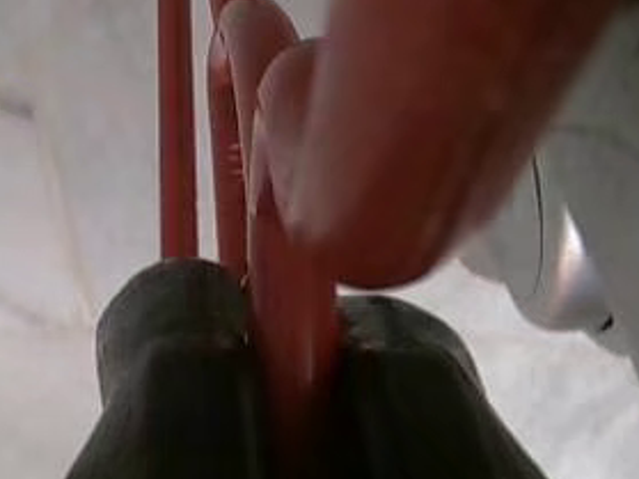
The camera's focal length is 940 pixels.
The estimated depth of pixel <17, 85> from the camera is 592 mm.
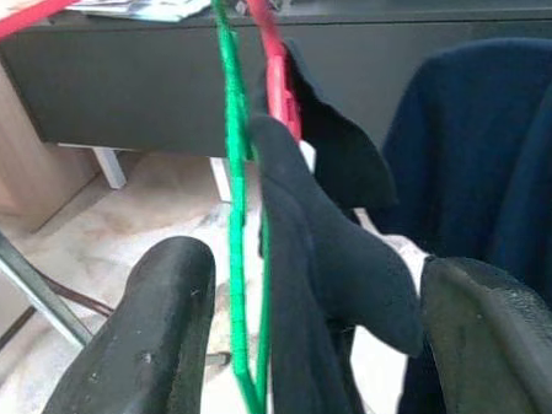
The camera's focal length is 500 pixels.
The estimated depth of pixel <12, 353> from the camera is 1113 mm.
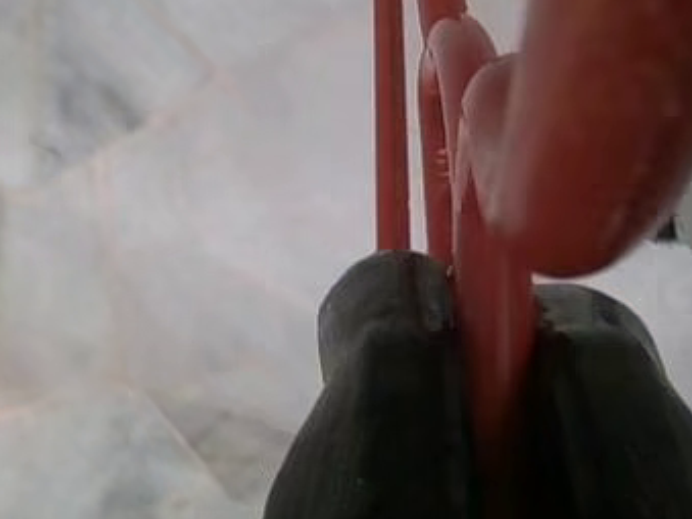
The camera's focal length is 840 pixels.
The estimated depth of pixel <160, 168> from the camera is 756 mm.
